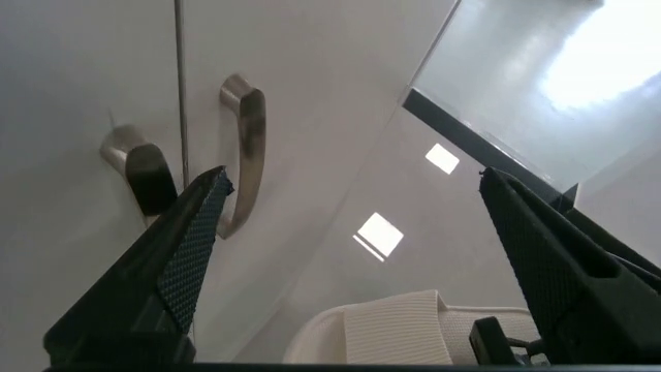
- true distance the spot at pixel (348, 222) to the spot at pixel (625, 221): 88.2 cm
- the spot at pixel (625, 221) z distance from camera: 106.0 cm
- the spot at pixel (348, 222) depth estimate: 105.5 cm
